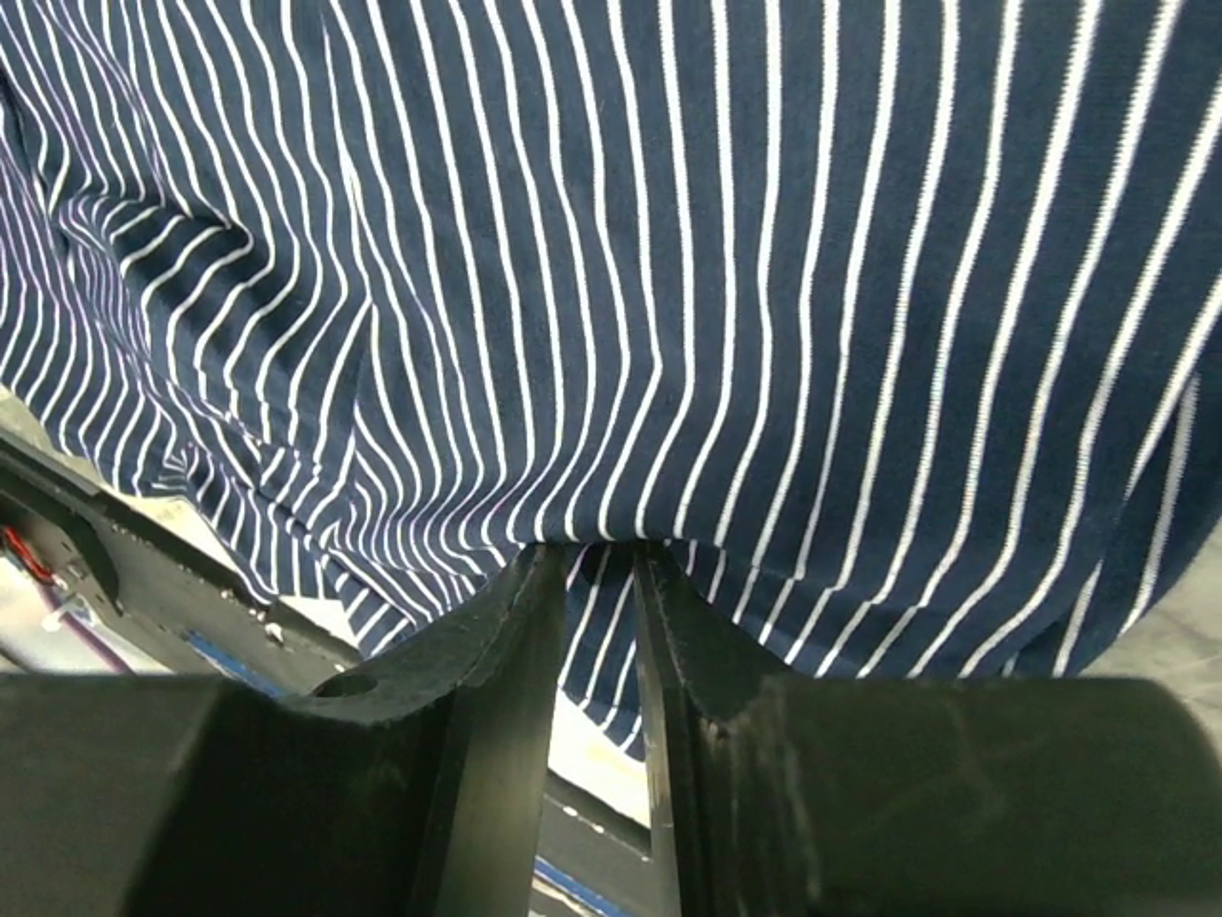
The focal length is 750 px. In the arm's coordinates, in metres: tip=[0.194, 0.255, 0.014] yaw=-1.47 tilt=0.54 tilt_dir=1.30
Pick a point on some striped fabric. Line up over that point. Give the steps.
Striped fabric: at (829, 295)
Where the gripper would land: (599, 547)
Error right in the picture ≈ 0.034 m
Error up in the picture ≈ 0.061 m
Picture right, in the arm's axes = (cos(yaw), sin(yaw)) = (cos(-1.47), sin(-1.47)) = (0.101, -0.995)
Picture up, in the arm's axes = (-sin(yaw), cos(yaw)) = (0.995, 0.101)
Move = error right × picture right + error up × picture up = 0.034 × (0.101, -0.995) + 0.061 × (0.995, 0.101) = (0.064, -0.028) m
New position = tip + move = (0.194, 0.255) + (0.064, -0.028) = (0.258, 0.227) m
Distance to move = √(0.064² + (-0.028)²) = 0.070 m
Lined up to begin with (within 0.02 m)? 0.070 ≥ 0.02, so no
